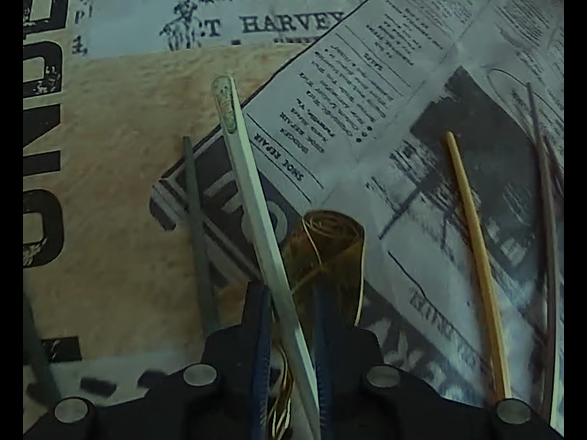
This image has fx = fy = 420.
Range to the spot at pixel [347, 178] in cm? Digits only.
15.3
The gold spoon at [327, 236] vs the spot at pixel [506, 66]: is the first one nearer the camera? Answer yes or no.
yes
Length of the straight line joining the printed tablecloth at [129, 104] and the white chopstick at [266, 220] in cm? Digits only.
6.7
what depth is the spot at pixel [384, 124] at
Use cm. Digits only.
16.3
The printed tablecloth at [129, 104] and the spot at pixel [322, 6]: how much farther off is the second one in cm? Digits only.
3.1
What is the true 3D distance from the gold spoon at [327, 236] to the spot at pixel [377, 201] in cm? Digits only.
2.9
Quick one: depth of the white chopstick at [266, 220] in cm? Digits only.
13.0
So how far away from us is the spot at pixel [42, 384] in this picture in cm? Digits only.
11.0
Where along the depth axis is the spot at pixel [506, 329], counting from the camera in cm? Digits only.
15.3
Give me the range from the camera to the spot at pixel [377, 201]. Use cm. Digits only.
15.3
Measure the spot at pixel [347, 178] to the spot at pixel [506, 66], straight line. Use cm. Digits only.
12.0
